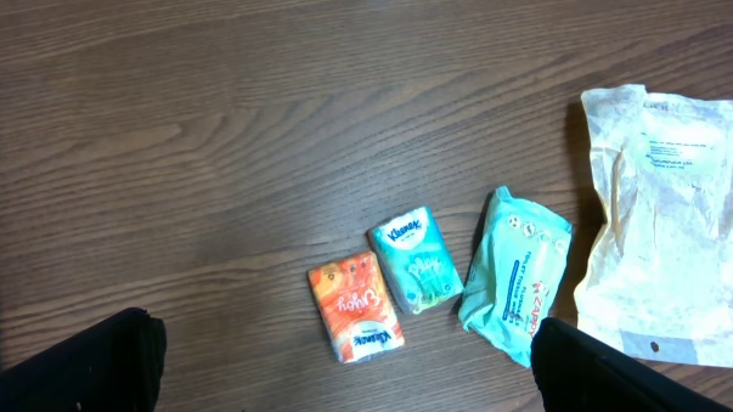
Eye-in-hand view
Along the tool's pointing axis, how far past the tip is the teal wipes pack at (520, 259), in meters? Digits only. 0.190
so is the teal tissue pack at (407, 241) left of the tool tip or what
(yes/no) No
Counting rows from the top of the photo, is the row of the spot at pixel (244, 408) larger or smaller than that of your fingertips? Larger
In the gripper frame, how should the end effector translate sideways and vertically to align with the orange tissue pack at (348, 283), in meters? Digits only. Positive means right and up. (+0.002, -0.116)
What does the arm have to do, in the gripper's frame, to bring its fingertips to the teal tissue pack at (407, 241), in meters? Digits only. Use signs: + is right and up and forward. (+0.047, -0.093, +0.185)
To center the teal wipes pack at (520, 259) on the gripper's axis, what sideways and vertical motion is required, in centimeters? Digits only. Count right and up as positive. (+14.0, -11.3)
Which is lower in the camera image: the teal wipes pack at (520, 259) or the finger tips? The finger tips
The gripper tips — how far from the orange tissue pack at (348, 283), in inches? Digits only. 7.9
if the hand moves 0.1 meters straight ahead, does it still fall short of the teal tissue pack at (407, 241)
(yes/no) Yes
